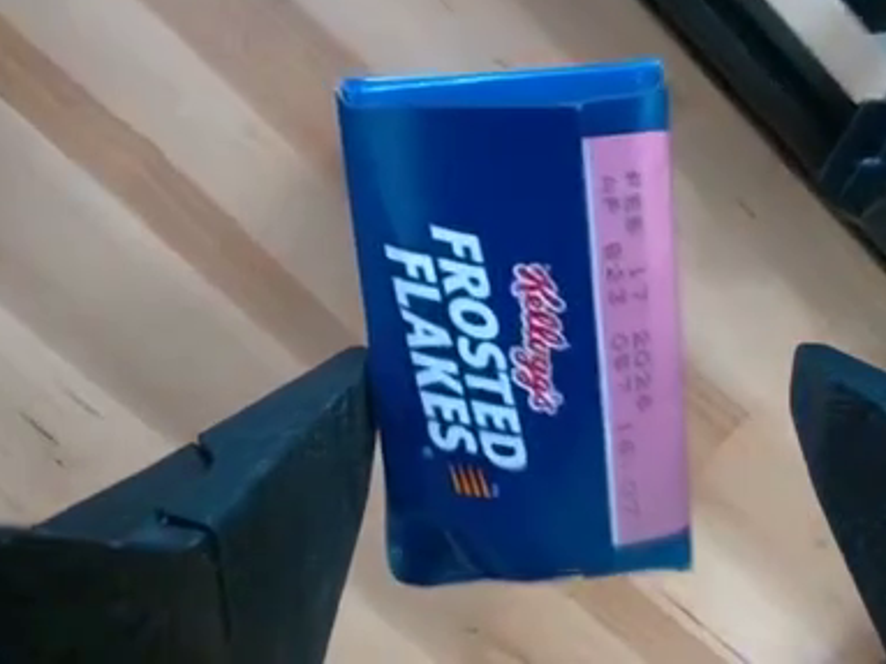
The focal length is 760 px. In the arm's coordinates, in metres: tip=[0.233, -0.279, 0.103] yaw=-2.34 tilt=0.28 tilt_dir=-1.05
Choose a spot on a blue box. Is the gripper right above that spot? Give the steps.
Blue box: at (512, 387)
Going straight down, the gripper lands at: (597, 378)
Error right in the image: about -0.013 m
Error up in the image: about 0.002 m
Image right, in the arm's axes = (cos(yaw), sin(yaw)) = (cos(-2.34), sin(-2.34)) = (-0.696, -0.718)
Image up, in the arm's axes = (-sin(yaw), cos(yaw)) = (0.718, -0.696)
Move = error right * image right + error up * image up = -0.013 * (-0.696, -0.718) + 0.002 * (0.718, -0.696) = (0.010, 0.008) m
Goal = tip + move = (0.233, -0.279) + (0.010, 0.008) = (0.243, -0.271) m
Length of the move = sqrt(0.010^2 + 0.008^2) = 0.013 m
Lined up (within 0.02 m)? 0.013 < 0.02, so yes
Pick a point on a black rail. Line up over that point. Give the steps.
Black rail: at (762, 112)
Going straight down, the gripper lands at: (597, 378)
Error right in the image: about 0.062 m
Error up in the image: about 0.048 m
Image right, in the arm's axes = (cos(yaw), sin(yaw)) = (cos(-2.34), sin(-2.34)) = (-0.696, -0.718)
Image up, in the arm's axes = (-sin(yaw), cos(yaw)) = (0.718, -0.696)
Move = error right * image right + error up * image up = 0.062 * (-0.696, -0.718) + 0.048 * (0.718, -0.696) = (-0.009, -0.078) m
Goal = tip + move = (0.233, -0.279) + (-0.009, -0.078) = (0.224, -0.357) m
Length of the move = sqrt((-0.009)^2 + (-0.078)^2) = 0.079 m
Lined up to begin with (within 0.02 m)? 0.079 >= 0.02, so no
